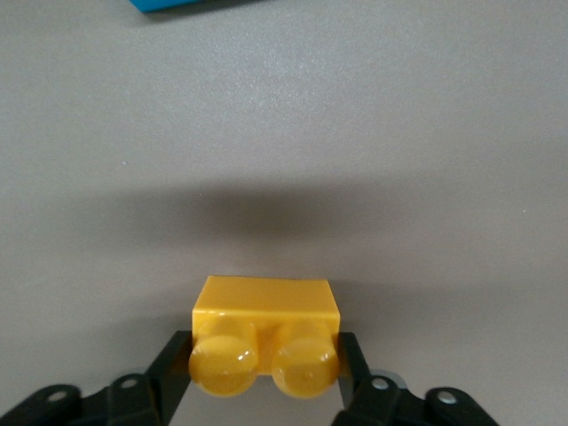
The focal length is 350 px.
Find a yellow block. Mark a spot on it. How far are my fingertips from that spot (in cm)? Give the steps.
Where the fingertips would meet: at (265, 346), depth ≈ 16.4 cm
Yellow block: at (257, 326), depth ≈ 14.7 cm
Ahead = object depth - fingertip depth = 14.7 - 16.4 = -1.7 cm
Right of the fingertips ≈ -0.2 cm
Down from the fingertips ≈ -1.5 cm
Total distance = sqrt(ahead^2 + right^2 + down^2) = sqrt((-1.7)^2 + (-0.2)^2 + (-1.5)^2) = 2.3 cm
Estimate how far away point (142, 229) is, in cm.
16.6
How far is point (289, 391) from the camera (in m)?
0.135
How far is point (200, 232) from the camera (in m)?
0.168
